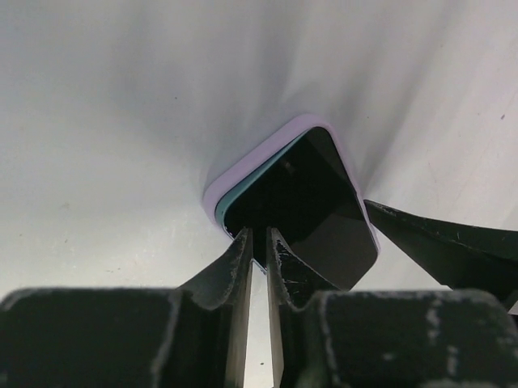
To reach the phone at (307, 202), the hand has to go right.
In this image, the depth of the phone at (307, 202) is roughly 17.6cm.
